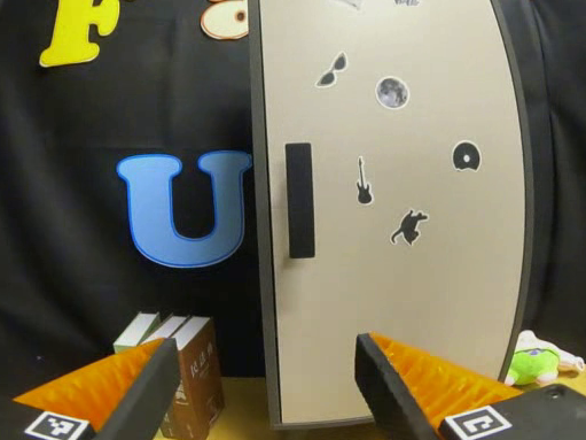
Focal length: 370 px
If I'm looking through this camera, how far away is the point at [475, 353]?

47.6 cm

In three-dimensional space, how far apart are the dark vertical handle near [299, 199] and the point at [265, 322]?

19.3 cm

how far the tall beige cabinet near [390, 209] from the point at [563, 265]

88.5 cm

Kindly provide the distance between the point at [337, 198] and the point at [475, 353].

35.0 cm

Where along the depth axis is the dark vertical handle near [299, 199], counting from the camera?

41.0 cm

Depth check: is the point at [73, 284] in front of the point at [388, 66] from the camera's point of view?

no

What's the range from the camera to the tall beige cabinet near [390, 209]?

44.2 cm

